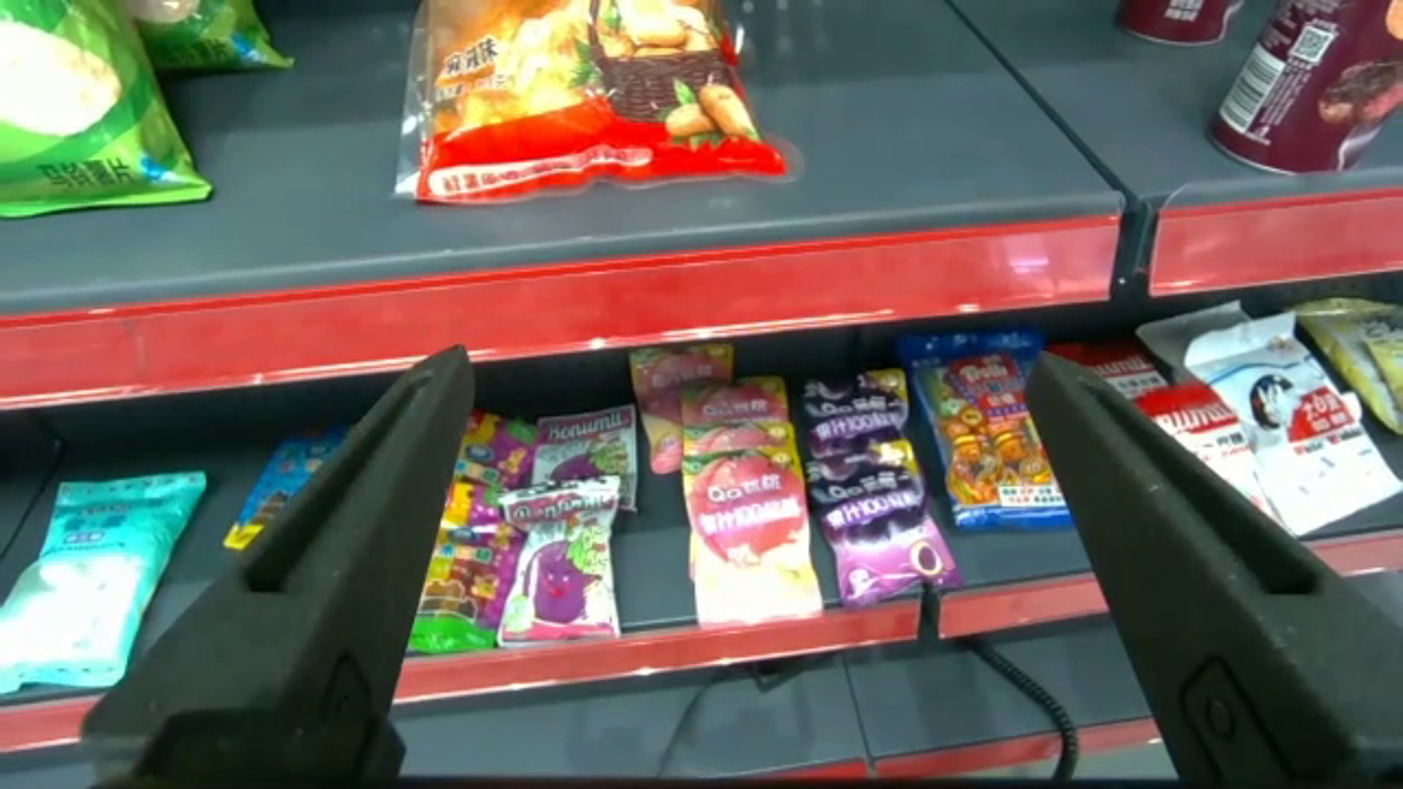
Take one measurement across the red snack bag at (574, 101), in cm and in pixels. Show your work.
True size: about 14.8 cm
Opposite edges: (428, 101), (744, 101)
Size in pixels = 744 - 428 = 316 px
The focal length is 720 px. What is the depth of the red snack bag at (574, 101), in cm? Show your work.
Distance from the camera = focal length * true size / size in pixels = 720 * 14.8 / 316 = 33.7 cm
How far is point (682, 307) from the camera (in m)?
0.32
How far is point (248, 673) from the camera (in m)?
0.06
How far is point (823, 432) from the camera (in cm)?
74.2
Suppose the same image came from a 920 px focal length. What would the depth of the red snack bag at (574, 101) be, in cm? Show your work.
Distance from the camera = focal length * true size / size in pixels = 920 * 14.8 / 316 = 43.1 cm
